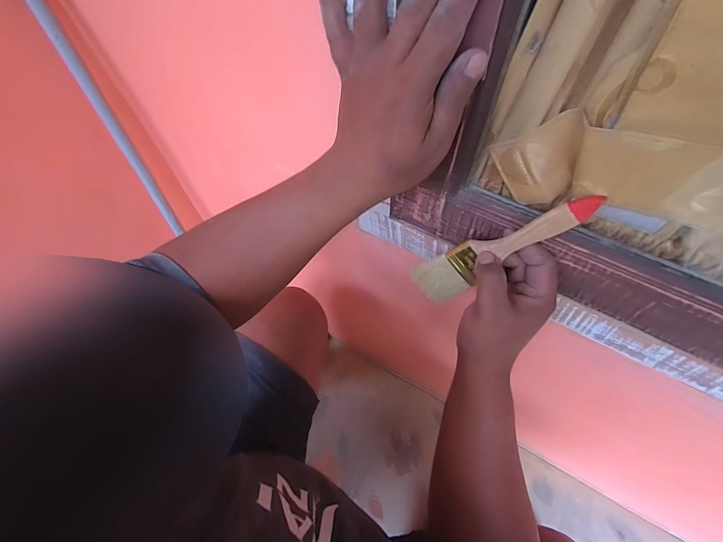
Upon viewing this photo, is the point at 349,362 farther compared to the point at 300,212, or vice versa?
the point at 349,362

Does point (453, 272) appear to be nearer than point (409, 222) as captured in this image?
Yes

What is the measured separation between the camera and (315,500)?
1.083 feet

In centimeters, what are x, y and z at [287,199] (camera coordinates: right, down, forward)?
(-6.3, -6.1, 30.0)

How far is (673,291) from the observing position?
0.941ft

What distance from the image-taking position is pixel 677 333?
31.5 centimetres

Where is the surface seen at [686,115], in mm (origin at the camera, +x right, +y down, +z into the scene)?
(190, -90, 206)

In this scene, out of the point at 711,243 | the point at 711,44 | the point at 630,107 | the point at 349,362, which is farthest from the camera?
the point at 349,362

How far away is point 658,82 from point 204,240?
33.0 centimetres

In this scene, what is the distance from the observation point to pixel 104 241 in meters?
0.57

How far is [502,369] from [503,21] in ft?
0.90

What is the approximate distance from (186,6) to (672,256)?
0.65m

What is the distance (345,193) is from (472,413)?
237 millimetres

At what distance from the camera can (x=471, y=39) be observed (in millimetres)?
214

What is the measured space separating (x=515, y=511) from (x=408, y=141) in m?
0.33

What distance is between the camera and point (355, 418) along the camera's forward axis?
0.87 meters

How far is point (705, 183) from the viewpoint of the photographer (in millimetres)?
229

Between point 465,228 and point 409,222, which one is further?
point 409,222

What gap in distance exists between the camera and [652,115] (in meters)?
0.22

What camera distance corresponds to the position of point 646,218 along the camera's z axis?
0.895 feet

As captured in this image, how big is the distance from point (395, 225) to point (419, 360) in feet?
1.82

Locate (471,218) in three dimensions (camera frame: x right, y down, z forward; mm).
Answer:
(108, -51, 346)

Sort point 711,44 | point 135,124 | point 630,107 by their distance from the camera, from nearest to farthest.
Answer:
1. point 711,44
2. point 630,107
3. point 135,124
